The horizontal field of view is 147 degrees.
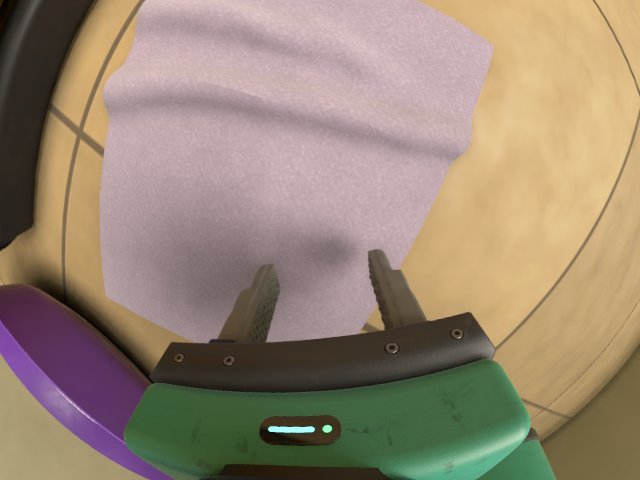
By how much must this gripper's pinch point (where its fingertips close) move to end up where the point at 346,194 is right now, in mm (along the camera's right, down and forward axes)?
(17, -52, 8)

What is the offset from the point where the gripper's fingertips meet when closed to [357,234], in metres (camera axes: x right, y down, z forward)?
(0.026, -0.024, 0.019)

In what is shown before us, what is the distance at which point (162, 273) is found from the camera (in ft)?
0.658

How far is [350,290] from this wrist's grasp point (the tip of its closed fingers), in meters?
0.049

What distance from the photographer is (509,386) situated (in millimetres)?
42

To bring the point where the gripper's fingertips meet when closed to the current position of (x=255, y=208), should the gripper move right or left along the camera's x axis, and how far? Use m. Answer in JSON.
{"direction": "left", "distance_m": 0.048}

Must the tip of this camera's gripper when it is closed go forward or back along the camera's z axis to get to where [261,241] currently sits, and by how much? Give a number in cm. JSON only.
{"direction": "forward", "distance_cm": 2.2}

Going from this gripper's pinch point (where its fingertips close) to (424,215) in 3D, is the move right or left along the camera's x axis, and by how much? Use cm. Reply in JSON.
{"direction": "right", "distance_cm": 7.7}

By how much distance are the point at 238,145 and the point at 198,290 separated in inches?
5.21

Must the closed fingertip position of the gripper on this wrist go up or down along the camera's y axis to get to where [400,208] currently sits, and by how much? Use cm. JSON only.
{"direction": "up", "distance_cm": 4.3}

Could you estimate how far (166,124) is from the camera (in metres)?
0.151

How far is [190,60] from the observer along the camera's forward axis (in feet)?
0.430

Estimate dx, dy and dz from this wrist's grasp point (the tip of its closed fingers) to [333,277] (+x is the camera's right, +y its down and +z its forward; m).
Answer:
(0.009, 0.010, 0.034)

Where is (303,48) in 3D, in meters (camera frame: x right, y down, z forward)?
(-0.011, -0.122, 0.127)

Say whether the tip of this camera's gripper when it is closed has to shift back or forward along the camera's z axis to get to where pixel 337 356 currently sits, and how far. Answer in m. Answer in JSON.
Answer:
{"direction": "back", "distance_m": 0.097}

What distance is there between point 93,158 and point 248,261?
18.6 centimetres

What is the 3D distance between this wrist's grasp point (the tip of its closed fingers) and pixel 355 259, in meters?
0.038

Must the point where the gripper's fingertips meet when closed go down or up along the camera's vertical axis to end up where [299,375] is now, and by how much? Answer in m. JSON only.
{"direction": "down", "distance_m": 0.017}

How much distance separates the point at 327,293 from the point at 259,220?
0.081 m

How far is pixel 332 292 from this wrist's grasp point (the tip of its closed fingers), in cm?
4.6
